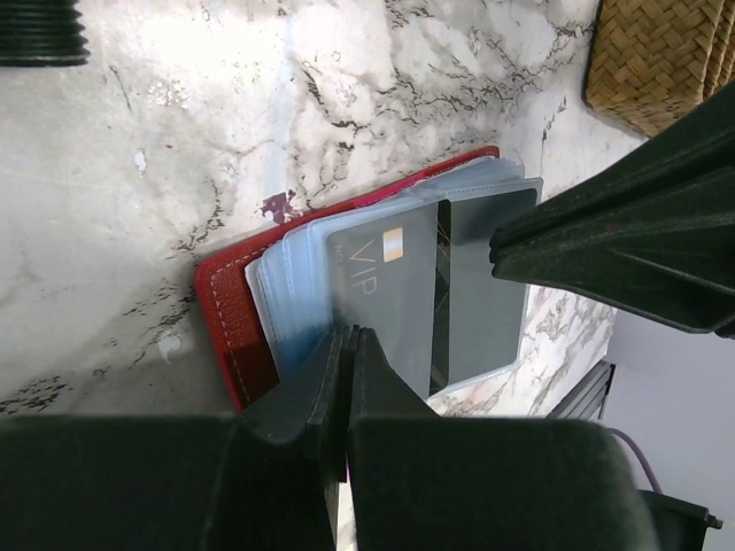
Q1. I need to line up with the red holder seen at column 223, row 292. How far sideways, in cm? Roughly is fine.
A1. 3 cm to the left, approximately.

